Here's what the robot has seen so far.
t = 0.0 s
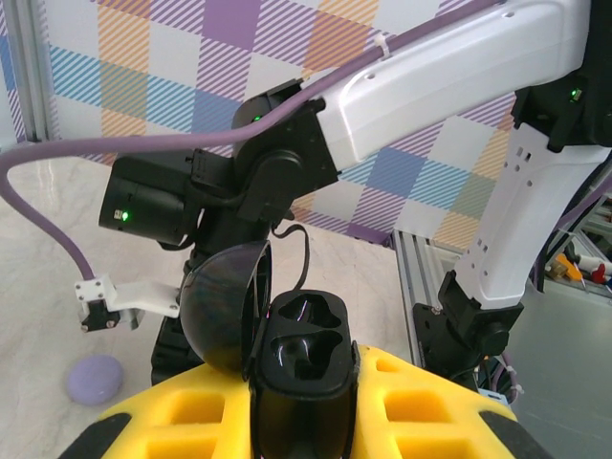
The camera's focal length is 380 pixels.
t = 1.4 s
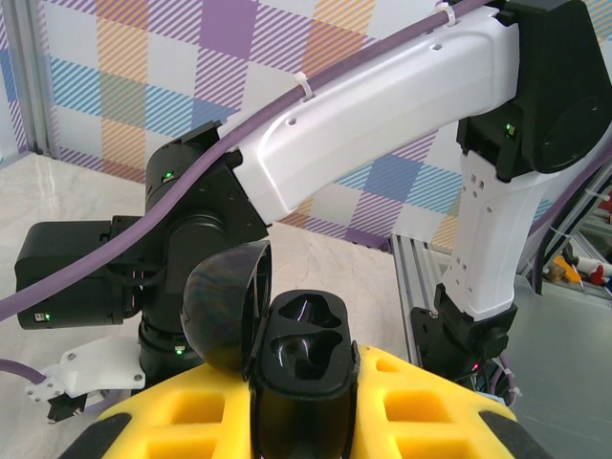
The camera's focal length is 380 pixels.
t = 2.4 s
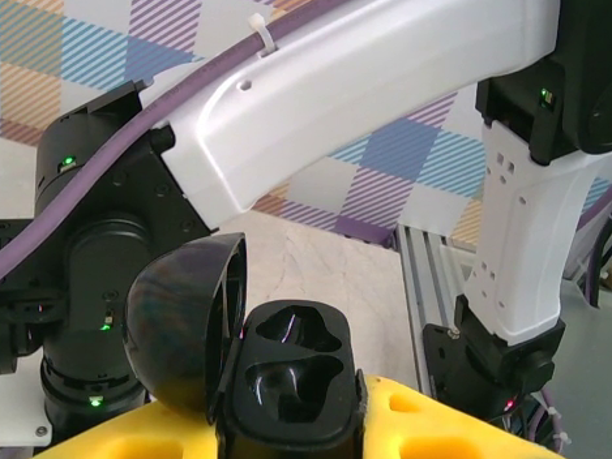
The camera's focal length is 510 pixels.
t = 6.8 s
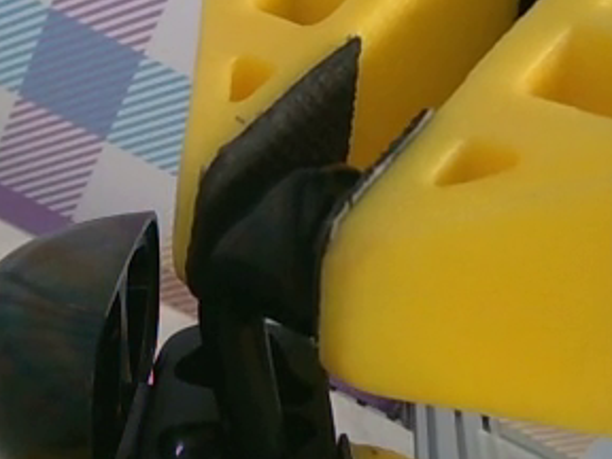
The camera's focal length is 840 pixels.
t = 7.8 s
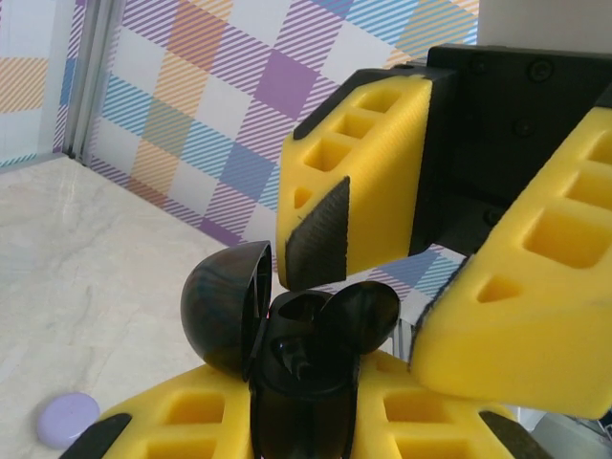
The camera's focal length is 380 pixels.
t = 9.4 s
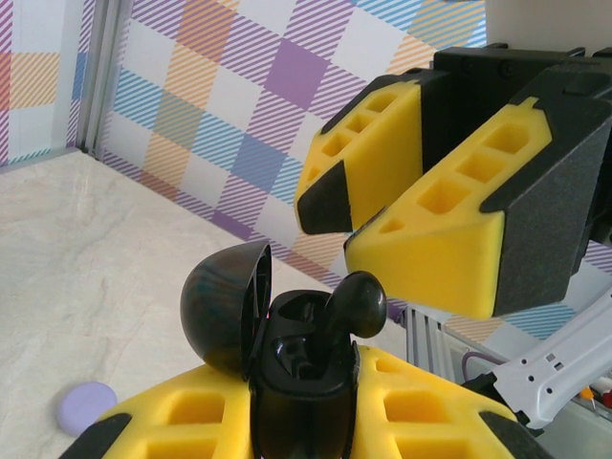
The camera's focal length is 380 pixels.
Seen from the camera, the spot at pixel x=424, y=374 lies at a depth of 2.8 inches.
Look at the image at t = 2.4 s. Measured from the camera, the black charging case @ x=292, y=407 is 3.1 inches away.
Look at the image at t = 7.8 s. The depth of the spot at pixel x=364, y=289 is 3.0 inches.
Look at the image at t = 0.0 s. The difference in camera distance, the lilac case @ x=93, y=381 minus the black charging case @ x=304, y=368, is 11.1 inches.
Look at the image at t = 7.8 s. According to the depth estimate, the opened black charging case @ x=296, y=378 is 2.8 inches from the camera.
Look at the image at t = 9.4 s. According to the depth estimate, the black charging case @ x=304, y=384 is 2.7 inches from the camera.
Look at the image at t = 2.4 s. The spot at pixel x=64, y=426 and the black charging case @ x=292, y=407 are 10.1 inches apart.
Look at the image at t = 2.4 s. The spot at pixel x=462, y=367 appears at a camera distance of 19.9 inches.
